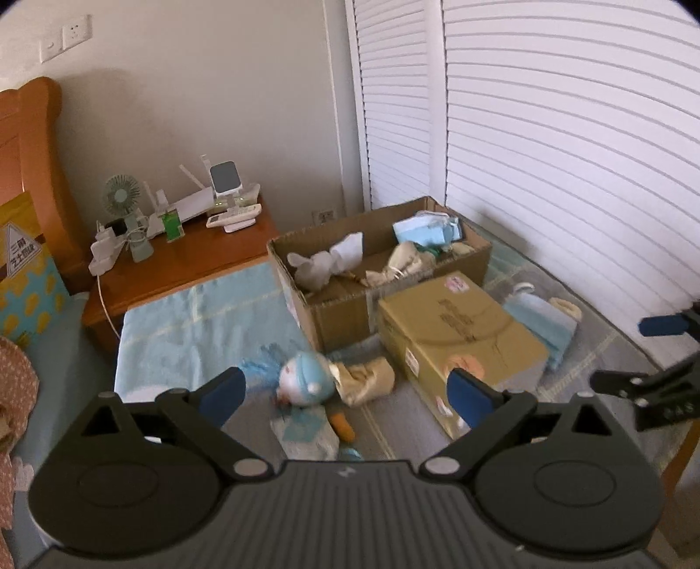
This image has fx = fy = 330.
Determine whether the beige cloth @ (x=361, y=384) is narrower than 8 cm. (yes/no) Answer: Yes.
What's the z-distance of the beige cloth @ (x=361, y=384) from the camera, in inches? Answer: 10.4 in.
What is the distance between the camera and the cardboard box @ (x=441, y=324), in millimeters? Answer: 258 mm.
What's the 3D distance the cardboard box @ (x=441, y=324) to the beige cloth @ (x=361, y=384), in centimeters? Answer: 8.2 cm.
